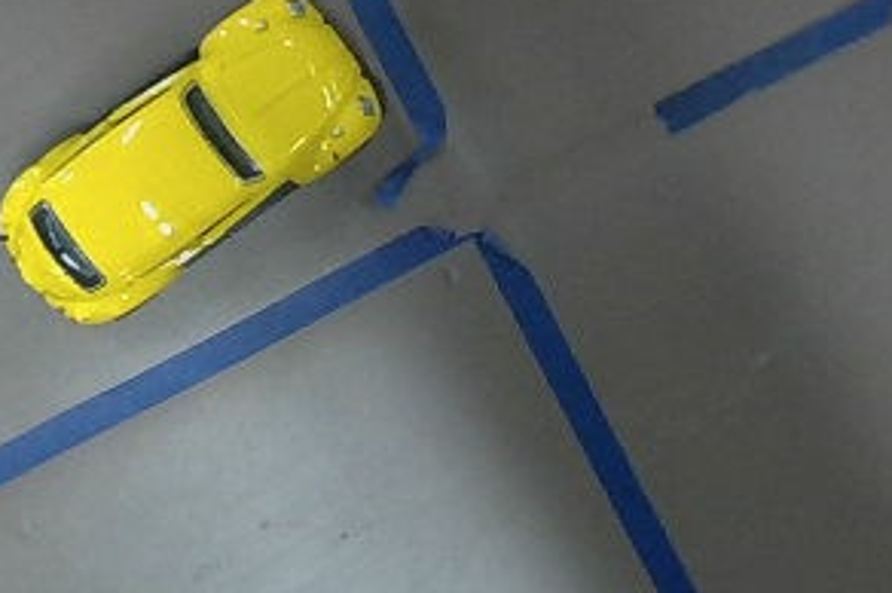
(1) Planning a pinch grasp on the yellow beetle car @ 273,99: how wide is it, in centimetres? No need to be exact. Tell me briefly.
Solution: For the yellow beetle car @ 273,99, the width is 4 cm.
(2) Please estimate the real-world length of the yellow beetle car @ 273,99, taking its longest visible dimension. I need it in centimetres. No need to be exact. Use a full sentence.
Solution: In the real world, the longest dimension of the yellow beetle car @ 273,99 is about 10 cm.
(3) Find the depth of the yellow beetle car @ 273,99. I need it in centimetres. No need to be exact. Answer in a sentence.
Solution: The distance between the camera and the yellow beetle car @ 273,99 comes out to 36 cm.
